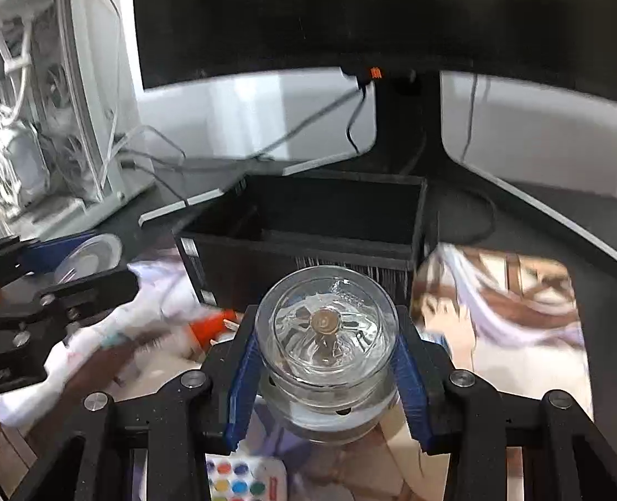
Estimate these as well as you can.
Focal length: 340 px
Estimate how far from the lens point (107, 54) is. 14.4 in
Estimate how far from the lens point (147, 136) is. 34.4 in
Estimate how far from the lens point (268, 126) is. 27.9 in
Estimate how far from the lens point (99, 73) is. 14.5 in
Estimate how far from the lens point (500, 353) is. 7.9 in
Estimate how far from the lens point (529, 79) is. 8.0 in
